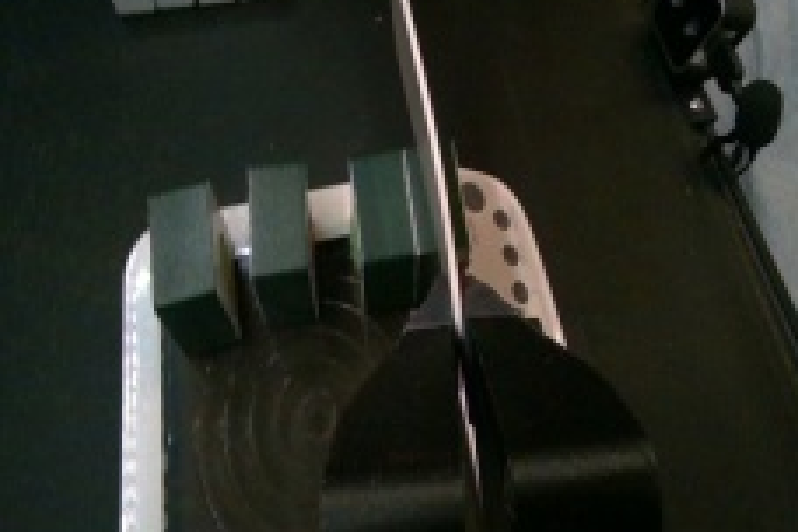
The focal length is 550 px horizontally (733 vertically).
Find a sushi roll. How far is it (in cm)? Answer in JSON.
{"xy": [281, 243], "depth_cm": 20.1}
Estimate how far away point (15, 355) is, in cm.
24.0
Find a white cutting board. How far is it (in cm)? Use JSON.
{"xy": [264, 446], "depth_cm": 21.2}
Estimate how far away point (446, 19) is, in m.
0.339
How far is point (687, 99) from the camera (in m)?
0.342
